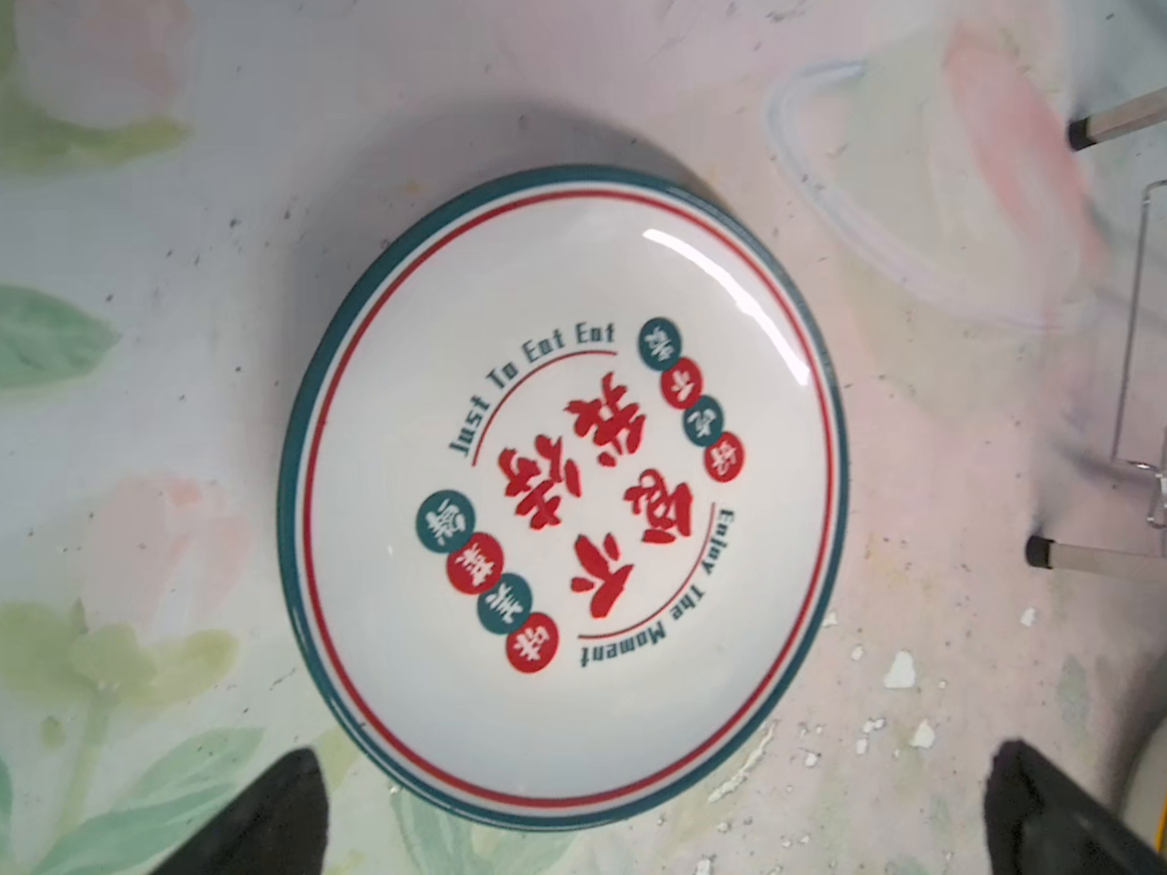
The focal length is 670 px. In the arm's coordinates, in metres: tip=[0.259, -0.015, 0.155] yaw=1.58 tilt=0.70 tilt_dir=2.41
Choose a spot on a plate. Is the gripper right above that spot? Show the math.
Plate: pixel (560, 495)
Spot straight below the gripper: (443, 557)
Offset right in the picture ≈ 0.039 m
Offset up in the picture ≈ 0.016 m
Picture right, in the arm's axes = (cos(yaw), sin(yaw)) = (cos(1.58), sin(1.58)) = (-0.009, 1.000)
Picture up, in the arm's axes = (-sin(yaw), cos(yaw)) = (-1.000, -0.009)
Move = offset right × picture right + offset up × picture up = 0.039 × (-0.009, 1.000) + 0.016 × (-1.000, -0.009) = (-0.016, 0.039) m
Target = tip + move = (0.259, -0.015) + (-0.016, 0.039) = (0.243, 0.024) m
Distance to move = √((-0.016)² + 0.039²) = 0.042 m
Lined up (within 0.02 m)? 0.042 ≥ 0.02, so no
